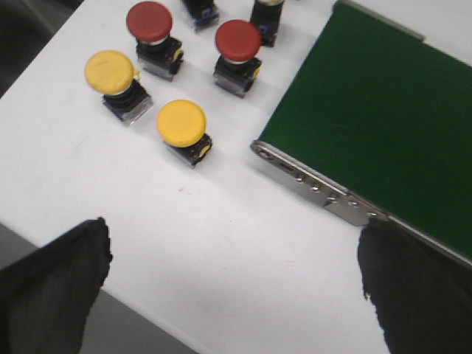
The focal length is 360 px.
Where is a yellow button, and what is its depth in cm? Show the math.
Pixel: (181, 118)
Edge pixels: (157, 123), (206, 123)
Size in pixels = 206 − 157 = 49 px
Physical size ≈ 3.7 cm
Distance from the camera = focal length × physical size / size in pixels = 360 × 3.7 / 49 = 27.2 cm
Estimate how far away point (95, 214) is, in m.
0.33
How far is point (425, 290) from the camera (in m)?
0.08
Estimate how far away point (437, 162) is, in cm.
28.0
